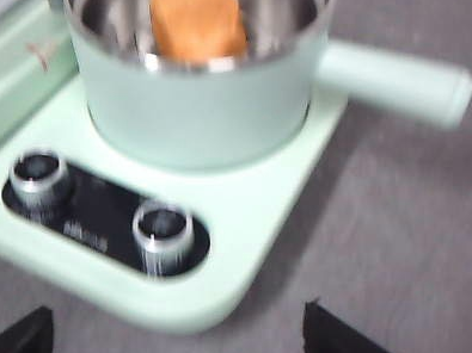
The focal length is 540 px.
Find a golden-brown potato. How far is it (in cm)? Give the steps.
Location: (195, 14)
Opposite edges: (152, 23), (238, 4)
Apparent size = √((238 − 152)² + (23 − 4)²) = 88 px
Real size ≈ 5.1 cm
Depth = focal length × real size / apparent size = 540 × 5.1 / 88 = 31.3 cm
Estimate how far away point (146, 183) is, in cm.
33.2
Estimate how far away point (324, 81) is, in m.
0.312
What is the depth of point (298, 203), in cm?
38.7
